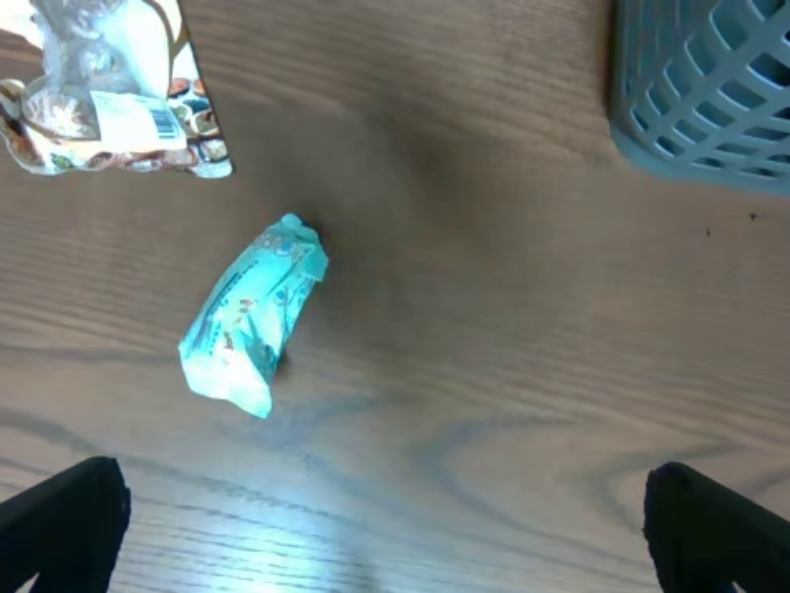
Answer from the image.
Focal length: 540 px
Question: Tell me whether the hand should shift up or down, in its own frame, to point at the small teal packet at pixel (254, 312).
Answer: Down

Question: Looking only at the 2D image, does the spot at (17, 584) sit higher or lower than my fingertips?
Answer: Lower

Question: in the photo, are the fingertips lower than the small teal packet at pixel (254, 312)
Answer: Yes

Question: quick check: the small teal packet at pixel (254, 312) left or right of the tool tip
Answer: Left

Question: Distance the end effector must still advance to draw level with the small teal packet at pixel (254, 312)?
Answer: ~0.191 m

